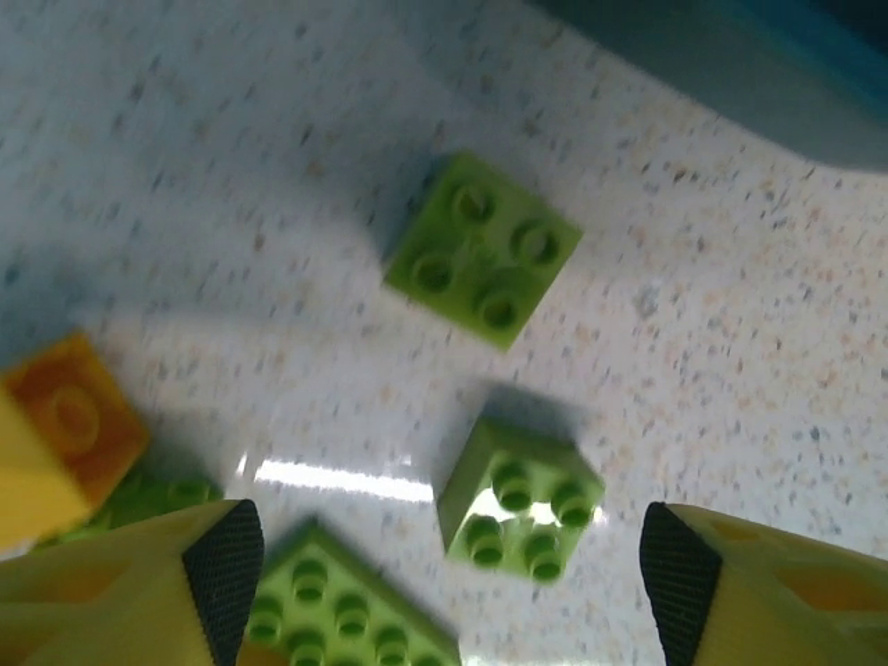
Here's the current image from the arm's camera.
(1) does the gripper's pointing line pass within 1 cm of the small light green brick located at (525, 500)
Reply YES or NO.
Solution: NO
